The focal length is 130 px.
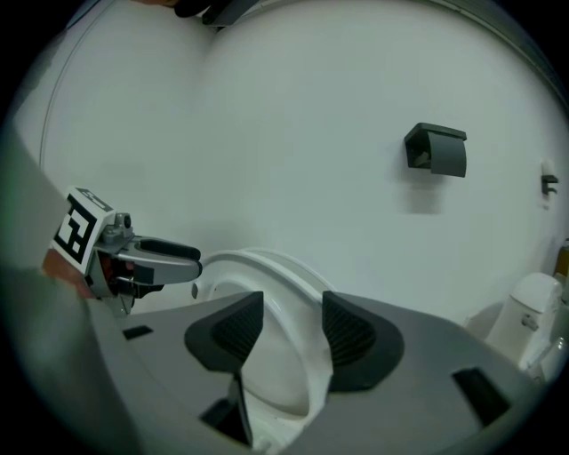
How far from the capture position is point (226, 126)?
0.499 meters

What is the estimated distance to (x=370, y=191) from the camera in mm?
362

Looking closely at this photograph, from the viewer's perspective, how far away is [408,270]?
344 mm

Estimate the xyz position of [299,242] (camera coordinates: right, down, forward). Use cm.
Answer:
(3.6, 5.8, 46.4)

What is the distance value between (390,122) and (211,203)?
2.569 ft

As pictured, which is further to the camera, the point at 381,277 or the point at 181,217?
the point at 181,217

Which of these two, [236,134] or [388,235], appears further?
[236,134]

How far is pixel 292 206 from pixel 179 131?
2.560ft

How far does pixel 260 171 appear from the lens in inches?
18.72

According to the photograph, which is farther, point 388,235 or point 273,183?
point 273,183

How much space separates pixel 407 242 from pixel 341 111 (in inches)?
18.57

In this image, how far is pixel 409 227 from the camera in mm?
332

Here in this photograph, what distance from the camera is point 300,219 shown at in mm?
451

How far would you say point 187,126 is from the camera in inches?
22.35

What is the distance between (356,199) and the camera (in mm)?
380

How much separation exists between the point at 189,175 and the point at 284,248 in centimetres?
65.7

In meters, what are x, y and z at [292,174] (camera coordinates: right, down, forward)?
(0.011, -0.173, 0.437)
